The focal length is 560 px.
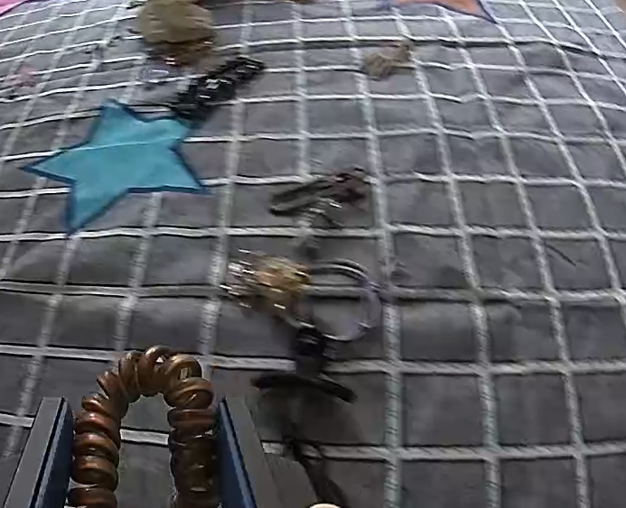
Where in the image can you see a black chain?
[219, 85]

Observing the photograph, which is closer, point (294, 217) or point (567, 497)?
point (567, 497)

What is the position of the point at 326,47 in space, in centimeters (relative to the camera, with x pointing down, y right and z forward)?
(-15.5, 1.7, 40.5)

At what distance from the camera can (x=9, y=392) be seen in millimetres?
233

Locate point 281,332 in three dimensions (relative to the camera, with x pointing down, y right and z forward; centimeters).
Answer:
(3.6, -1.4, 25.4)

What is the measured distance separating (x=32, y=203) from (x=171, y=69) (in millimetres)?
157

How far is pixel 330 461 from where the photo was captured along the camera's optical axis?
0.21 meters

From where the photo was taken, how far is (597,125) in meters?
0.34

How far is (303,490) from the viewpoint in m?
0.09

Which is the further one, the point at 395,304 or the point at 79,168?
the point at 79,168

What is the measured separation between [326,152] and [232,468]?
26.0cm

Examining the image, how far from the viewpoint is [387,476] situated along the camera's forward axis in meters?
0.21

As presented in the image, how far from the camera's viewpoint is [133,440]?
0.22 meters

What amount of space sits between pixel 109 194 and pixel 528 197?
24.8cm

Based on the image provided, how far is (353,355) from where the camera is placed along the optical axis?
0.805ft

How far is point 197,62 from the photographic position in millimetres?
404

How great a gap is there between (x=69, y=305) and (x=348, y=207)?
157 mm

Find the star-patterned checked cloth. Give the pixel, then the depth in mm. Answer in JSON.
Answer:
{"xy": [517, 292], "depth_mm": 264}

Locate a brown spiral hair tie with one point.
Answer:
(142, 464)

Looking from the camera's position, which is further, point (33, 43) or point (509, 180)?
point (33, 43)
